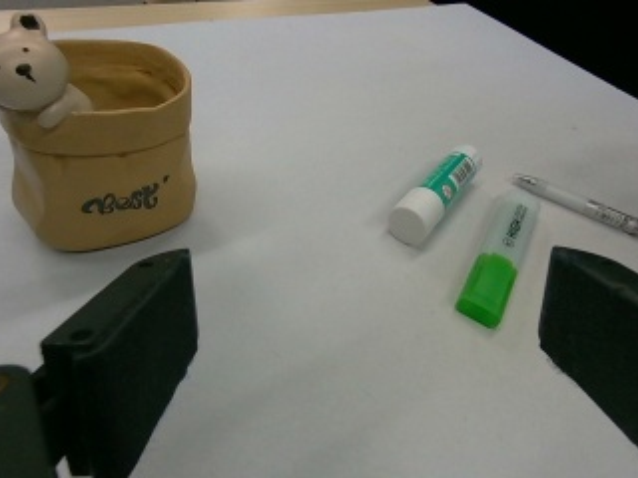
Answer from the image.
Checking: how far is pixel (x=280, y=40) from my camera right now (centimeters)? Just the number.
42.8

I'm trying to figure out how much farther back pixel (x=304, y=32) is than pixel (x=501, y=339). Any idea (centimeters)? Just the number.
22.8

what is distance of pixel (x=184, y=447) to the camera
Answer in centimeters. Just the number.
16.5

